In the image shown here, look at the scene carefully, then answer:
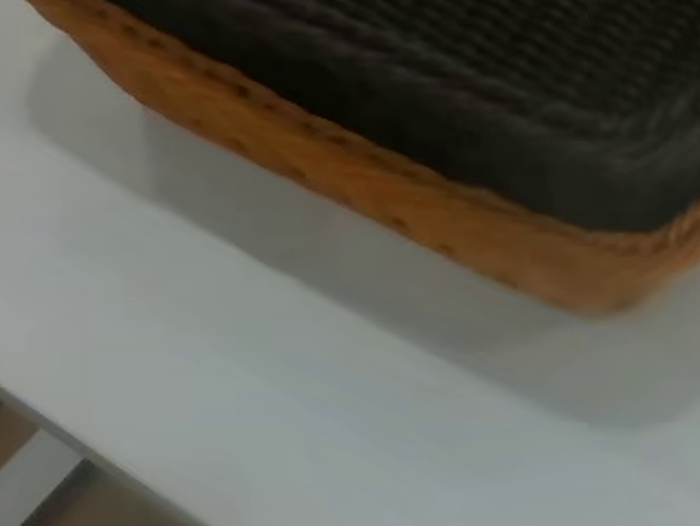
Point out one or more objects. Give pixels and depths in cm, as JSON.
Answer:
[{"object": "brown basket", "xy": [403, 192], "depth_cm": 43.2}]

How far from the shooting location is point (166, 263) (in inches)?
20.44

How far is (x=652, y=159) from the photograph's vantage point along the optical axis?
1.184ft

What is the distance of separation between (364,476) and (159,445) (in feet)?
0.241

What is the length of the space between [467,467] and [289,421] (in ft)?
0.216

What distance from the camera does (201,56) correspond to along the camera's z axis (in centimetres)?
46.5

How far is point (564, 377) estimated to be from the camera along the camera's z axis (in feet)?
1.572

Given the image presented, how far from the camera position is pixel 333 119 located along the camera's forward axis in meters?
0.443

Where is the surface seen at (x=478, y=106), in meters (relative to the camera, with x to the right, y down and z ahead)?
(0.036, -0.044, 0.373)

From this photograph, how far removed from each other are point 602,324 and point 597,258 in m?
0.095

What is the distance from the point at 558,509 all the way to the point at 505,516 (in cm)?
1.8

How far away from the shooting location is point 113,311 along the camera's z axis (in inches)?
20.04

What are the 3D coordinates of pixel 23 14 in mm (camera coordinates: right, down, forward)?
(-143, -110, 603)

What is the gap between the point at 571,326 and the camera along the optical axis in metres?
0.485

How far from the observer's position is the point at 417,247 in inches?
20.13
